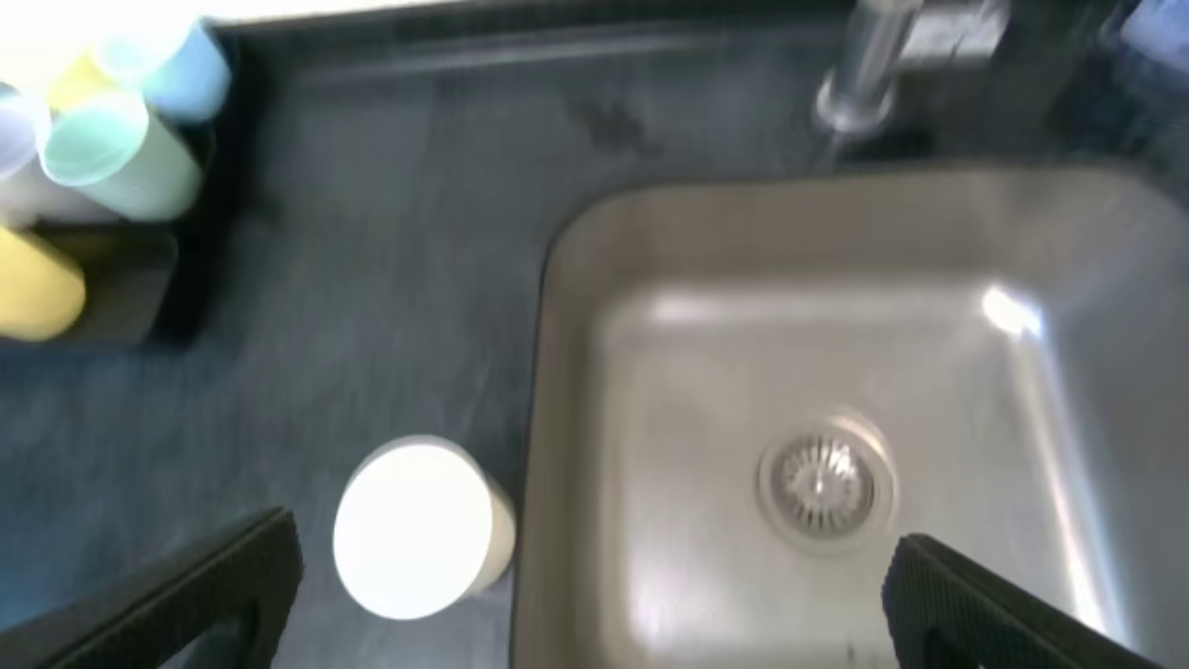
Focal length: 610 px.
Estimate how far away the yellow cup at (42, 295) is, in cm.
43.4
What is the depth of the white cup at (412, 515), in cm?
28.9
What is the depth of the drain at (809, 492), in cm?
51.1
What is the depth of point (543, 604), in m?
0.380
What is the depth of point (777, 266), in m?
0.531
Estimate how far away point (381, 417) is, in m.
0.395
